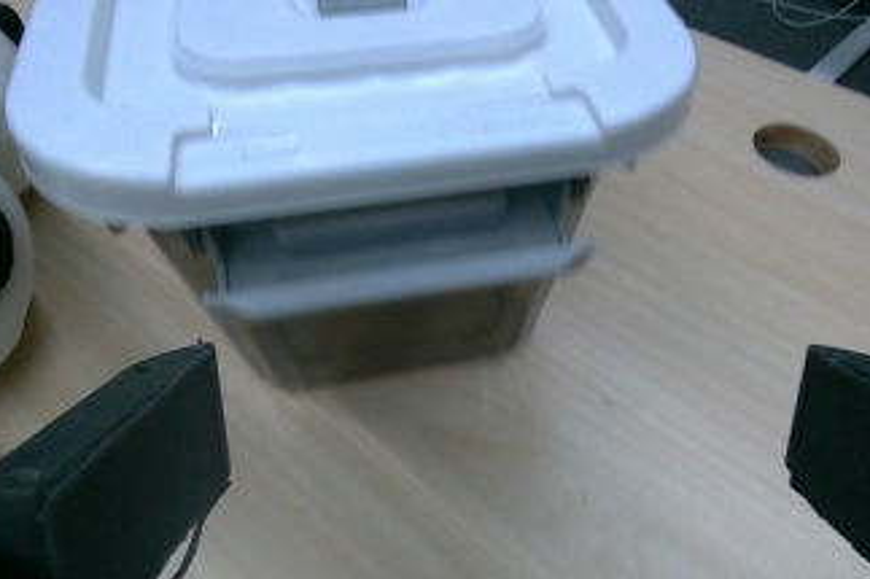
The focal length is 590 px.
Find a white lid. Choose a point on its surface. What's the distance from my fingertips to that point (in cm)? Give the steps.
Where the fingertips would meet: pixel (500, 357), depth ~ 11.2 cm
White lid: pixel (480, 114), depth ~ 14.3 cm
Forward = object depth - fingertip depth = 14.3 - 11.2 = 3.1 cm
Right of the fingertips ~ -0.2 cm
Down from the fingertips ~ -5.7 cm
Total distance = sqrt(forward**2 + right**2 + down**2) = sqrt(3.1**2 + (-0.2)**2 + (-5.7)**2) = 6.5 cm
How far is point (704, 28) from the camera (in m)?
1.62
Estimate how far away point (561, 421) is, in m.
0.23
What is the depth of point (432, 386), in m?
0.24
